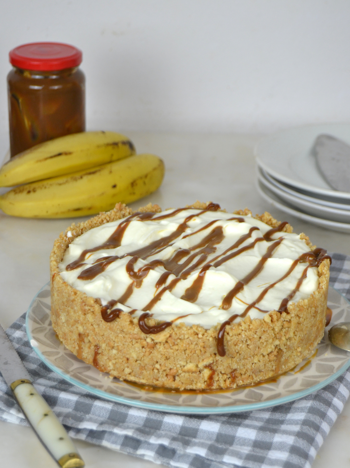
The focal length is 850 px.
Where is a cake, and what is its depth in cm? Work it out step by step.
Location: (188, 295)
Opposite edges: (52, 288), (325, 303)
Apparent size = sqrt((325 - 52)**2 + (303 - 288)**2) = 273 px
Actual size ~ 19.3 cm
Depth = focal length * actual size / apparent size = 850 * 19.3 / 273 = 60.1 cm
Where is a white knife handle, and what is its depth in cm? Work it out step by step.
Location: (46, 424)
Opposite edges: (16, 380), (75, 467)
Apparent size = sqrt((75 - 16)**2 + (467 - 380)**2) = 105 px
Actual size ~ 6.6 cm
Depth = focal length * actual size / apparent size = 850 * 6.6 / 105 = 53.4 cm
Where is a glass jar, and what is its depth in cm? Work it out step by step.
Location: (45, 93)
Opposite edges: (33, 145), (54, 43)
Apparent size = sqrt((54 - 33)**2 + (145 - 43)**2) = 104 px
Actual size ~ 10.4 cm
Depth = focal length * actual size / apparent size = 850 * 10.4 / 104 = 85.0 cm
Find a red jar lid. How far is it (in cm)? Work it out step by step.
Location: (46, 56)
Opposite edges: (9, 56), (81, 56)
Apparent size = 81 - 9 = 72 px
Actual size ~ 7.1 cm
Depth = focal length * actual size / apparent size = 850 * 7.1 / 72 = 83.8 cm
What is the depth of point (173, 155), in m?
1.011
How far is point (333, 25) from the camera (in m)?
1.019
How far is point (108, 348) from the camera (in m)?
0.579
